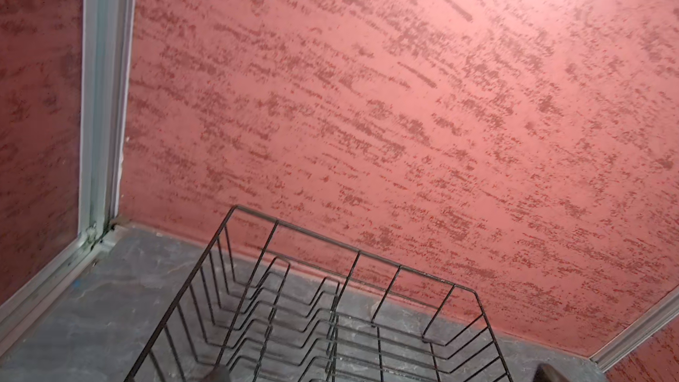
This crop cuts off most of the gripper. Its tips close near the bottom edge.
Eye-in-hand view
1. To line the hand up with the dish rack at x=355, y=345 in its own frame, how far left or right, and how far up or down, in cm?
Shift 4.2 centimetres left and 32.6 centimetres down.
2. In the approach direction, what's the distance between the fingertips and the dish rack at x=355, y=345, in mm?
Roughly 290 millimetres.
